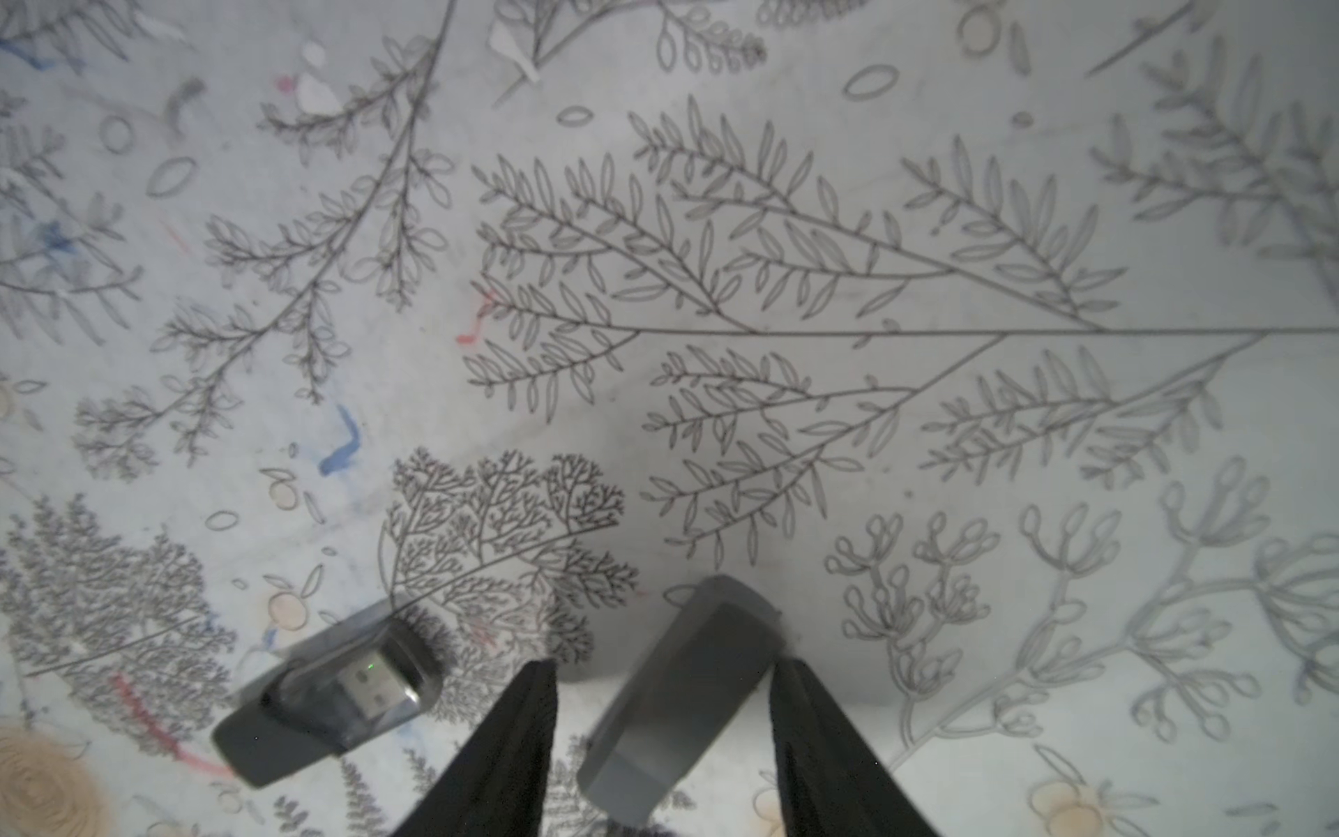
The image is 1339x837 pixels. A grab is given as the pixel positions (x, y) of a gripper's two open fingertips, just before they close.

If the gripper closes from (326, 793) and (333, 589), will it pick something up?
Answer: No

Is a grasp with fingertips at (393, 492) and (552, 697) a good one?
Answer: No

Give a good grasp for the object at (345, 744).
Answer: [[273, 615], [382, 776]]

